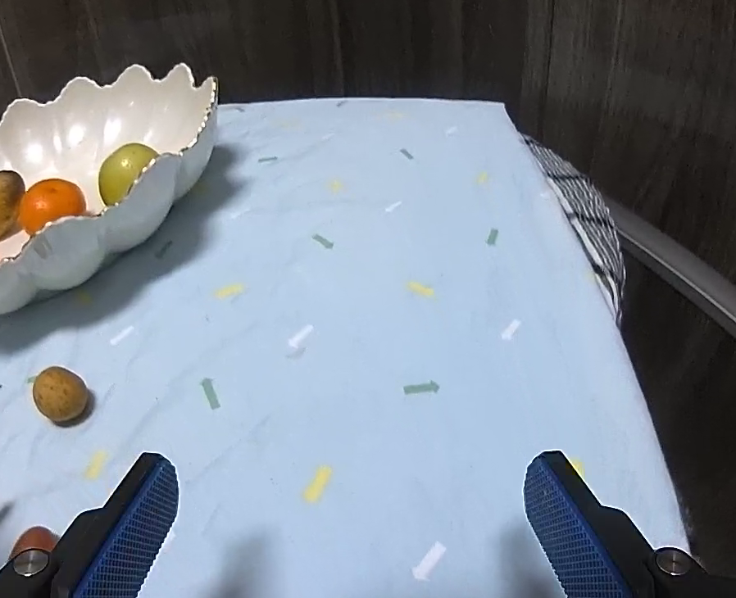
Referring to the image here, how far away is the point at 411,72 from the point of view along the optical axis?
557 mm

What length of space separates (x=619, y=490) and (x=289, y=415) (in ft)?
0.430

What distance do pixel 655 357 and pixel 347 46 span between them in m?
0.563

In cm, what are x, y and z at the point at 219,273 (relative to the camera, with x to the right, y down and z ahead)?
(-8.1, -1.5, 26.9)

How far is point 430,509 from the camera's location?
163 millimetres

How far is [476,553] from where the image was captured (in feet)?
0.488

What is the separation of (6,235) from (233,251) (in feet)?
0.634

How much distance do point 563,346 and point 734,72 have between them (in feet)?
0.745

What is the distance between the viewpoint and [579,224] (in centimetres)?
28.3

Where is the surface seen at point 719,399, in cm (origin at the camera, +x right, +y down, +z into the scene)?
(29.7, 8.0, 34.4)

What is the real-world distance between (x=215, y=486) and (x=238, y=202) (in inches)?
7.86

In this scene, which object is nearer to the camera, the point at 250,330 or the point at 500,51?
the point at 250,330

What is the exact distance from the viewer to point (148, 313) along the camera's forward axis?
0.818 feet

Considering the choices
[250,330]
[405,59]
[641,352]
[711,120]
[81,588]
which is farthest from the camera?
[405,59]

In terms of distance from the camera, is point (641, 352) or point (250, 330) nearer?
point (250, 330)

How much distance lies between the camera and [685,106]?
0.284 metres

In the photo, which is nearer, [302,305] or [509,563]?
[509,563]

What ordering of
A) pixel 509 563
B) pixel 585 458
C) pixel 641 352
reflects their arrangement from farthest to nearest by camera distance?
1. pixel 641 352
2. pixel 585 458
3. pixel 509 563

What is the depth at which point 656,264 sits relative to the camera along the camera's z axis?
36.4cm

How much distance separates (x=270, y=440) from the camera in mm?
189

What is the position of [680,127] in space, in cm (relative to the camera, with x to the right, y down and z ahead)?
(22.4, -12.4, 29.6)

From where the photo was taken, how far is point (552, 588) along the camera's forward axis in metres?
0.136

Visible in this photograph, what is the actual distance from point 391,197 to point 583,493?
0.801 feet
